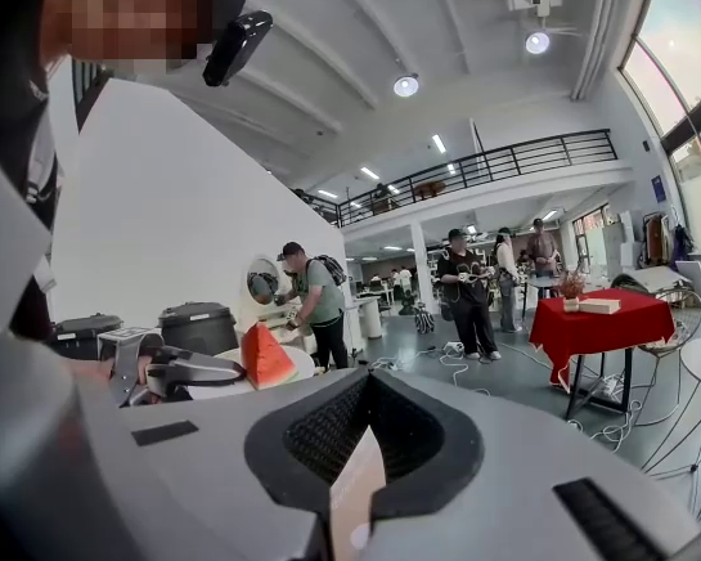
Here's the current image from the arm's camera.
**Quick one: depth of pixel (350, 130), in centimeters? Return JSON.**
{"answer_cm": 514.6}

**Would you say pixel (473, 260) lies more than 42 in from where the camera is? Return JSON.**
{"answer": true}

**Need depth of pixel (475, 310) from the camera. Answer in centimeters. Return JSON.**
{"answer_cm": 185.6}

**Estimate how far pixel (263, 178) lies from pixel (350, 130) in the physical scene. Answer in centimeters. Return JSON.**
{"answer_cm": 437.1}

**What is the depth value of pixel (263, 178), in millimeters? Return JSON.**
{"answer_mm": 2477}

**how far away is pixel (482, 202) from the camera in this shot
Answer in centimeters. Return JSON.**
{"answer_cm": 330.9}

